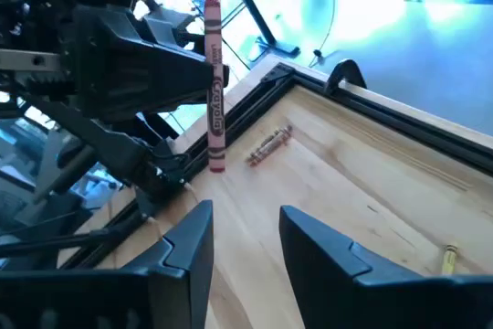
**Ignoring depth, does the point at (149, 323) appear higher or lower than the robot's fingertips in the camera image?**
lower

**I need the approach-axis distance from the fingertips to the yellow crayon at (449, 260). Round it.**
around 15 centimetres

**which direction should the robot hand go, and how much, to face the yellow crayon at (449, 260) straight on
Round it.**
21 centimetres right; 14 centimetres down

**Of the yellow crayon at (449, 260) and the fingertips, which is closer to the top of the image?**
the fingertips

